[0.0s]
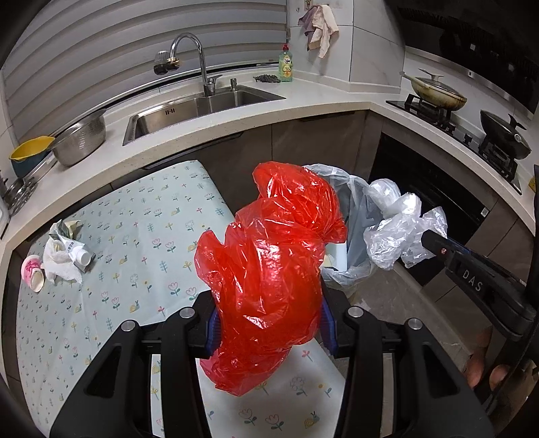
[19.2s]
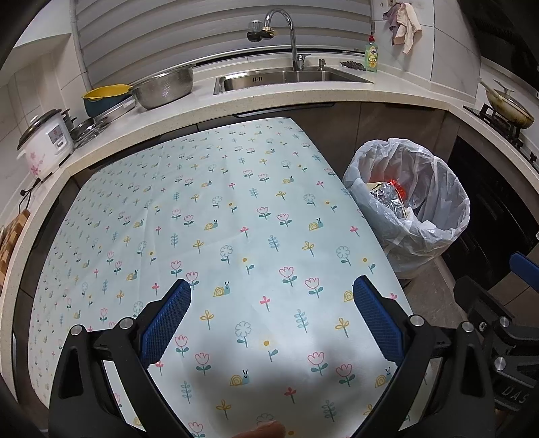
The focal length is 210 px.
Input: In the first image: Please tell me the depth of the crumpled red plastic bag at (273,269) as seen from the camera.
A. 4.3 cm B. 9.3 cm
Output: B
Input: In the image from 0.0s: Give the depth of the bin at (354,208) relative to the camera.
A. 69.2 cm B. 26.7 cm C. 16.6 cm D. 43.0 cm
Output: D
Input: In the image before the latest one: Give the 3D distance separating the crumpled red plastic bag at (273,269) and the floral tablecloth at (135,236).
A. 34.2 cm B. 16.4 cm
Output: A
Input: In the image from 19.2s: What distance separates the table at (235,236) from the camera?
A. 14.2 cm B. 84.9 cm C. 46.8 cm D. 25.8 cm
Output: D
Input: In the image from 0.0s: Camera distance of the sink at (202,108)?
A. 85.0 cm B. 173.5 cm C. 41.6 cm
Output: A
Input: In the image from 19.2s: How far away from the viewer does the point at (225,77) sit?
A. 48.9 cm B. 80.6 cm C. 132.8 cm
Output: B
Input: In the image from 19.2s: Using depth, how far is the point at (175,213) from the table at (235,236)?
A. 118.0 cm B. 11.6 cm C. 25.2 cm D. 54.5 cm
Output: B
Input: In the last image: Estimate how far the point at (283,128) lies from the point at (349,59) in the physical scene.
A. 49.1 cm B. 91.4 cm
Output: B
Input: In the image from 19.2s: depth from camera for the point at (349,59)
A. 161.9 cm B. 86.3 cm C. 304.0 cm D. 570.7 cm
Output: B
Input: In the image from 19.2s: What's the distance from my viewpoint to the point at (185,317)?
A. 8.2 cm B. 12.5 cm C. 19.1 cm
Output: C
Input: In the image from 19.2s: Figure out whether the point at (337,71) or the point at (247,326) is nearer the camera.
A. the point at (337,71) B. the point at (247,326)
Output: B
